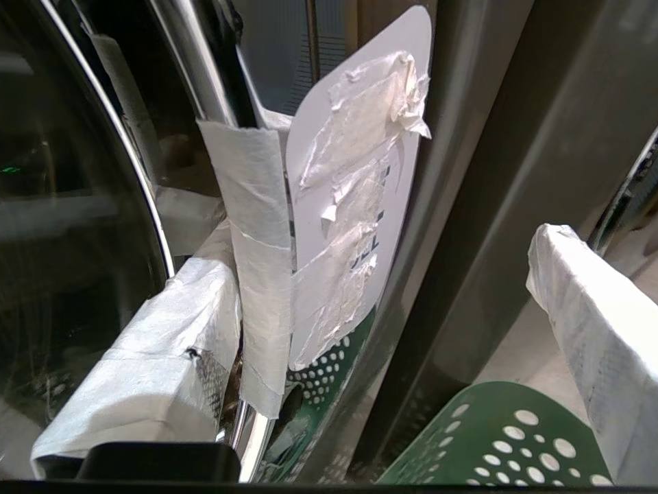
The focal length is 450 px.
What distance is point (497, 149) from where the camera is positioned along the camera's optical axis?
223 millimetres

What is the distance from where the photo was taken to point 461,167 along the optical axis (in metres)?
0.230

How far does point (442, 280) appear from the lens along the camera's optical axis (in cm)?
29.0

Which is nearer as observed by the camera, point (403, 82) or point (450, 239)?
point (403, 82)

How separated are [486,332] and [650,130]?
0.187 meters

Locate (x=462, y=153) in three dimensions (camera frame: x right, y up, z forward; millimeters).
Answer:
(68, 48, 224)

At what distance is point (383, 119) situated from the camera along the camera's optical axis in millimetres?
122

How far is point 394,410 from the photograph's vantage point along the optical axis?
1.295ft

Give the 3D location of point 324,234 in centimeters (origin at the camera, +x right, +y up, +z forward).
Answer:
(-0.1, 0.3, 11.9)

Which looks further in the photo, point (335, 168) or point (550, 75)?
point (550, 75)

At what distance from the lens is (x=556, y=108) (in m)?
0.207

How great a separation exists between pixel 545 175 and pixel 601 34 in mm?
76

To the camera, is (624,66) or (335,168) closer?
(335,168)

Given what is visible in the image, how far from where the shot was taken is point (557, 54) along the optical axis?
0.192 meters

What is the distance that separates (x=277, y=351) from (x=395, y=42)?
9.1cm

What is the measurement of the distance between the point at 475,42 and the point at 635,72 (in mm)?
92

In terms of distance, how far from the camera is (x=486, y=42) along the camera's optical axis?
0.612 feet
